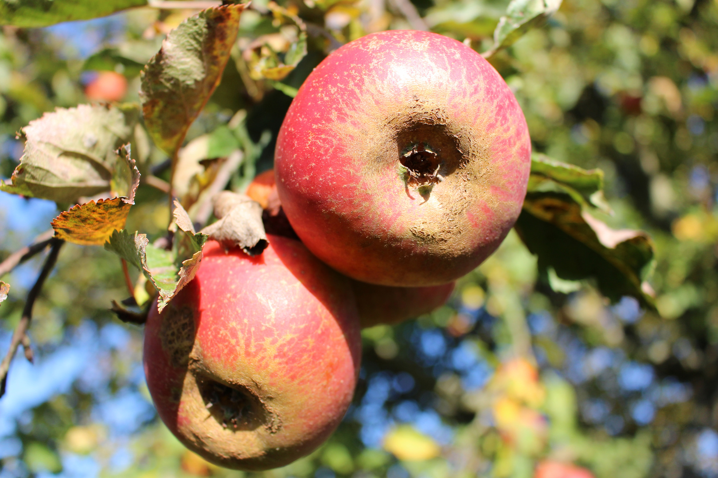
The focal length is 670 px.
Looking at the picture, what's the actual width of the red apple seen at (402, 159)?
7.5 centimetres
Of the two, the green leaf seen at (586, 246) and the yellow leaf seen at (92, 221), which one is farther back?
The green leaf
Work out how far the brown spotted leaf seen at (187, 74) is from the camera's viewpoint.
22.1 centimetres
